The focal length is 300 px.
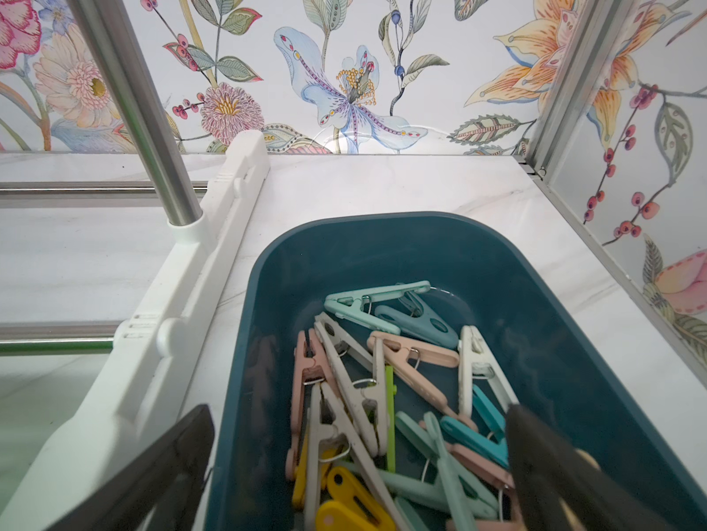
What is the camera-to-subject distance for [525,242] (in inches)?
11.47

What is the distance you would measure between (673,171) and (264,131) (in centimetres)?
48.9

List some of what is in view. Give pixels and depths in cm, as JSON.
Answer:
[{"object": "clothespins", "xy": [380, 406], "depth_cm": 15.5}, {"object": "dark teal bin", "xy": [539, 285], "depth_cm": 16.6}]

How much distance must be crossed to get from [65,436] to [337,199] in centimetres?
27.0

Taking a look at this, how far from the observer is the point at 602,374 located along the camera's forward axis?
133 mm

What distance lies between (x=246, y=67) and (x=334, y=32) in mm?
126

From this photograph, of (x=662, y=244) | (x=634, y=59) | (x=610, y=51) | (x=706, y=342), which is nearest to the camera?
(x=706, y=342)

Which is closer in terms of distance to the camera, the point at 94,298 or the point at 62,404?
the point at 62,404

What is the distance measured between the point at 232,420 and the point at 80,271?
241 mm

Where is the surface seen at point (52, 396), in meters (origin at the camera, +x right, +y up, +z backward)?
(-0.181, -0.073, -0.184)

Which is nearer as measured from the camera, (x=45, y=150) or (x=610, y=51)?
(x=610, y=51)

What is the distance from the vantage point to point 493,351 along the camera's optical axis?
0.647ft

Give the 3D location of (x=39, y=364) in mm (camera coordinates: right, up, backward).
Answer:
(-204, -60, -197)

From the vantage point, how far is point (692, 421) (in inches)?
6.87

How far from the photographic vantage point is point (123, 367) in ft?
0.496

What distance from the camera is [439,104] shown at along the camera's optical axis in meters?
0.425

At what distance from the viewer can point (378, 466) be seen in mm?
148

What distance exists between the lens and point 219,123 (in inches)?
17.22
